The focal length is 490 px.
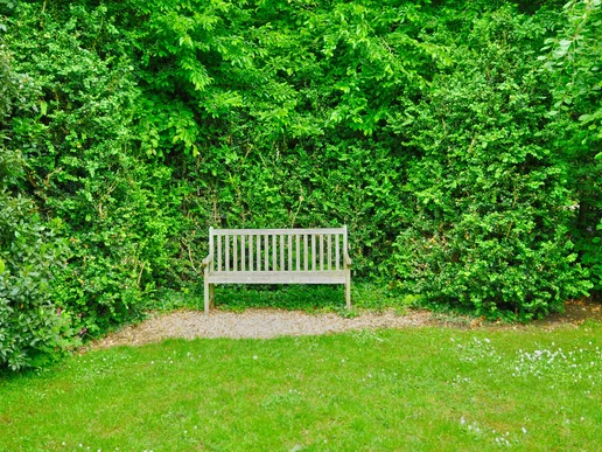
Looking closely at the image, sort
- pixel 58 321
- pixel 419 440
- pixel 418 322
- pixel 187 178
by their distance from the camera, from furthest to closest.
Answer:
pixel 187 178 > pixel 418 322 > pixel 58 321 > pixel 419 440

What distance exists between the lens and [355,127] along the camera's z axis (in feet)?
23.3

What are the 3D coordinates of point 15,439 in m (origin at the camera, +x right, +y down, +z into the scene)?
(-2.14, 1.60, 3.65)

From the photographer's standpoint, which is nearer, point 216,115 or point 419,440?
point 419,440

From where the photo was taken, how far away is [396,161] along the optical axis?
7.34m

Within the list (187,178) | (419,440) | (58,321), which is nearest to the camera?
(419,440)

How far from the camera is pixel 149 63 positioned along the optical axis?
22.8 feet

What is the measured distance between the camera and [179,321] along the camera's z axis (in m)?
6.35

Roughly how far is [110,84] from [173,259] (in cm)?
261

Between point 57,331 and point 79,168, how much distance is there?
194cm

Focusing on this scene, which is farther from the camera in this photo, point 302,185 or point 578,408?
point 302,185

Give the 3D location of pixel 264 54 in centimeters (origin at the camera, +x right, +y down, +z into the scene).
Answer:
(-53, -249, 708)

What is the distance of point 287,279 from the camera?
21.5 feet

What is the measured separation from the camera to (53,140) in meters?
5.55

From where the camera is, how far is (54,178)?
5.62 meters

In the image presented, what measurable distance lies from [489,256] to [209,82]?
4362mm

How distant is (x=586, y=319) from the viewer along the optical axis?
6.15m

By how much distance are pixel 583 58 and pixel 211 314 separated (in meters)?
5.53

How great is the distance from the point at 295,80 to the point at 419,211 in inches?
110

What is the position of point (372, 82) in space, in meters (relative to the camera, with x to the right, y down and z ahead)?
(1.07, -2.14, 7.29)

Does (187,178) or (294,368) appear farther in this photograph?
(187,178)

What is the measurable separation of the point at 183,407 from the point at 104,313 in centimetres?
229

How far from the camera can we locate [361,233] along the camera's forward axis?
7.45 metres
